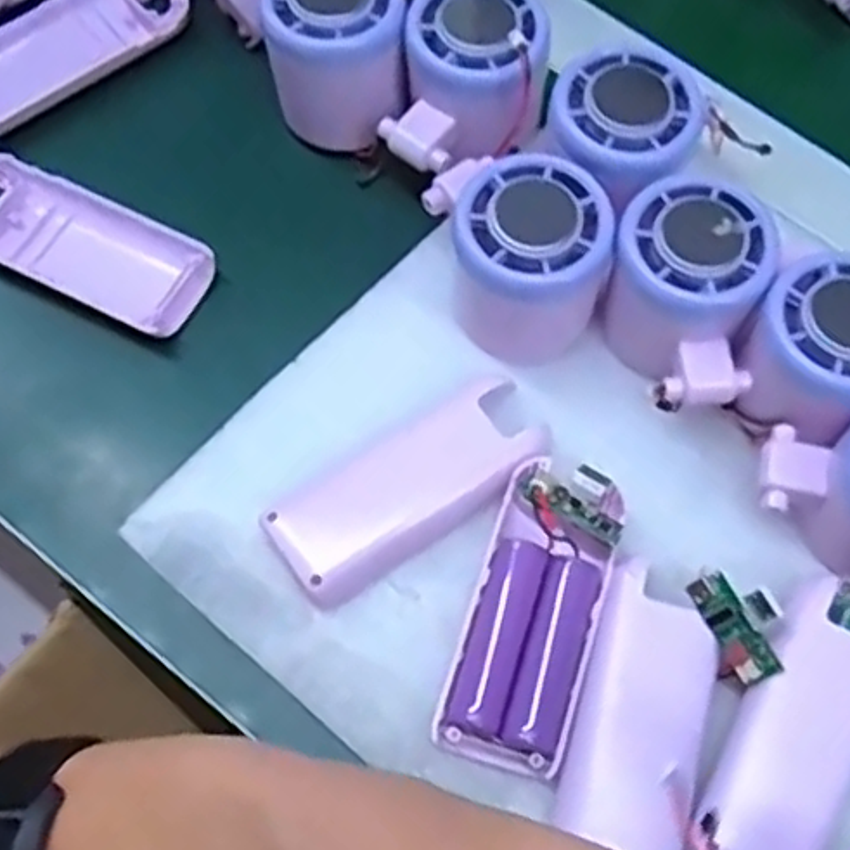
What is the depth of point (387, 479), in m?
0.347
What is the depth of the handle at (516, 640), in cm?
33.8
